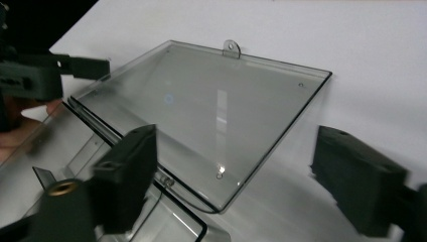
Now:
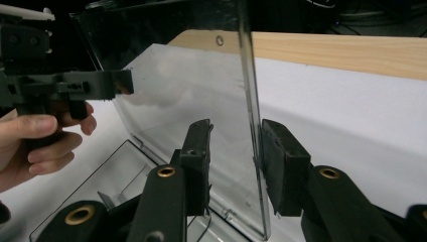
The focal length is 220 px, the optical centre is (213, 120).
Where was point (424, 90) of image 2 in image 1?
[409, 12]
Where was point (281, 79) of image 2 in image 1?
[244, 19]
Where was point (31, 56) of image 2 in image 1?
out of view
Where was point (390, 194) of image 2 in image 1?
[367, 138]
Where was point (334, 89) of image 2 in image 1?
[305, 23]
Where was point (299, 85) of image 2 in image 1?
[265, 24]
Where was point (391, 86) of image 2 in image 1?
[370, 12]
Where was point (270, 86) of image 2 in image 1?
[232, 29]
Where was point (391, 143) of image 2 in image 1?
[369, 79]
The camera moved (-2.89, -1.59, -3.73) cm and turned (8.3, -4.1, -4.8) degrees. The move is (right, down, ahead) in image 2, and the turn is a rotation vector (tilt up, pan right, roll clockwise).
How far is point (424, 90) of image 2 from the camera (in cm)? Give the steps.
Match in image 1: (409, 12)
Lens distortion: small
Corrected for the turn = (409, 12) rotated by (-8.3, 4.1, 4.8) degrees = (434, 60)
Shift in y = 60 - 90 = -30 px
Pixels from centre = 60 - 120 = -60 px
Depth = (focal length · move down - pixels from centre · move ahead) / shift = (220 · (-1.59) - (-60) · (-3.73)) / (-30) = (-349.8 - 223.8) / (-30) = -573.6 / (-30) = 19.1 cm
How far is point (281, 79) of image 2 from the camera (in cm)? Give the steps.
Match in image 1: (244, 19)
Lens distortion: small
Corrected for the turn = (244, 19) rotated by (-8.3, 4.1, 4.8) degrees = (265, 58)
Shift in y = 58 - 79 = -21 px
Pixels from centre = 58 - 120 = -62 px
Depth = (focal length · move down - pixels from centre · move ahead) / shift = (220 · (-1.59) - (-62) · (-3.73)) / (-21) = (-349.8 - 231.26) / (-21) = -581.06 / (-21) = 27.7 cm
